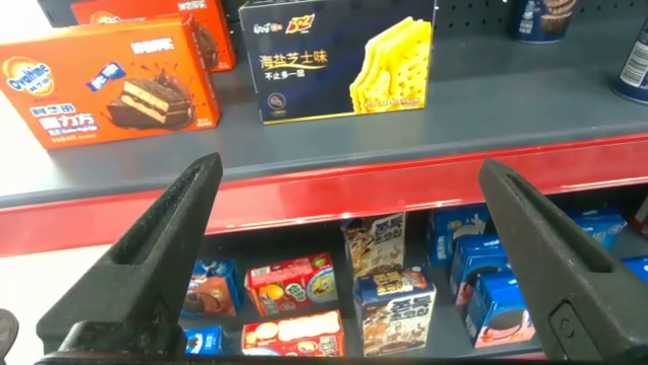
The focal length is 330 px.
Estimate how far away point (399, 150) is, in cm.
27.0
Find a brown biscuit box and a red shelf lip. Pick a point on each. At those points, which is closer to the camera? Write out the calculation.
Brown biscuit box: pixel (395, 293), depth ≈ 46.8 cm
Red shelf lip: pixel (329, 194), depth ≈ 27.0 cm
Compare the depths: 27.0 < 46.8
Closer to the camera: red shelf lip
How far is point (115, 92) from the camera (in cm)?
29.8
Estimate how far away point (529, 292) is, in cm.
9.4
